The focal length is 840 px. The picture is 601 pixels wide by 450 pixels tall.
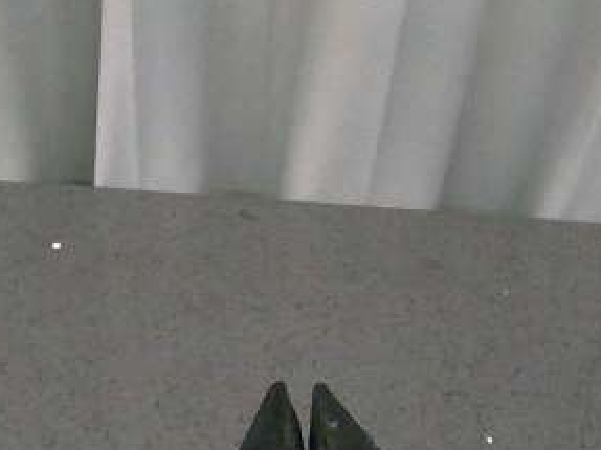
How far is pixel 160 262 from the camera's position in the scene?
565mm

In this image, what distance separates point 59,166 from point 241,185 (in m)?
0.150

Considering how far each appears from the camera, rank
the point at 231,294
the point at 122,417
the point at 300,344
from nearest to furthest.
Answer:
the point at 122,417, the point at 300,344, the point at 231,294

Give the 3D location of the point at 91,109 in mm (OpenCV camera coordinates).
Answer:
(-163, -89, 637)

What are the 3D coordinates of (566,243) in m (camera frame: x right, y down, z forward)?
(0.192, 0.014, 0.634)

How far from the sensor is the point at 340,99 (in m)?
0.588

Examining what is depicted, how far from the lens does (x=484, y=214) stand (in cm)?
65.8

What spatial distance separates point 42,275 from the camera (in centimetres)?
53.9

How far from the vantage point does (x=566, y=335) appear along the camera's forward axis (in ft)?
1.778

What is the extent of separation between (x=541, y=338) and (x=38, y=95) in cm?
39.0

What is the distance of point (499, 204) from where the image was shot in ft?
2.189

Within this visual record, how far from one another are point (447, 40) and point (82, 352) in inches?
12.29

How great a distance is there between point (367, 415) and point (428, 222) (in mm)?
215

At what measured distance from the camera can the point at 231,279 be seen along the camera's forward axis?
1.829 feet

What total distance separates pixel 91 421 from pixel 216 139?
0.852 ft

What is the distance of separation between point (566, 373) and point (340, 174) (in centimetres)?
21.5

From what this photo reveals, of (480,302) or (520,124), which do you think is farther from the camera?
(520,124)

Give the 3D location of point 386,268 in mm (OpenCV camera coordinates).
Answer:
(58, 30, 585)

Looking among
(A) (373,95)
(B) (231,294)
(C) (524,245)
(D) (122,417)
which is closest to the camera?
(D) (122,417)

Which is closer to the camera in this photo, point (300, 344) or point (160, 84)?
point (300, 344)

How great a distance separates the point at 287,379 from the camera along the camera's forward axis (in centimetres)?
48.0

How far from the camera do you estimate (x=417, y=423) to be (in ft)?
1.519

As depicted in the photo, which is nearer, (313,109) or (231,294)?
(231,294)
